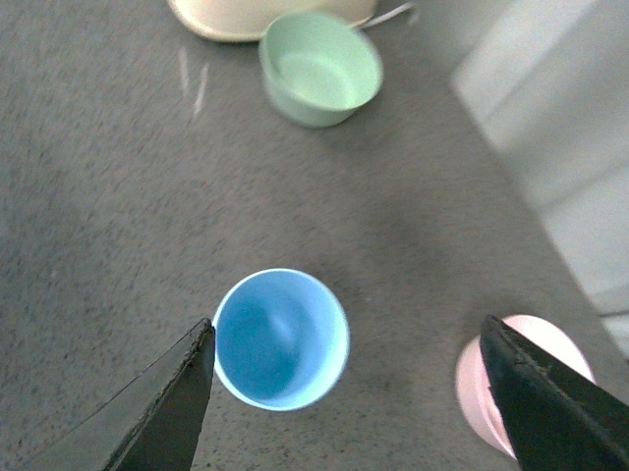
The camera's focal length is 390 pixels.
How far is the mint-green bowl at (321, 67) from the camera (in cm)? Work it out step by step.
True size: about 12.3 cm
Edges: (262, 78), (379, 57)
Size in the image = sqrt((379 - 262)^2 + (78 - 57)^2) = 119 px
Depth = focal length * true size / size in the image = 390 * 12.3 / 119 = 40.3 cm
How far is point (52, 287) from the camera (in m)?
0.276
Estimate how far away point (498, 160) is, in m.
0.469
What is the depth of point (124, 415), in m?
0.067
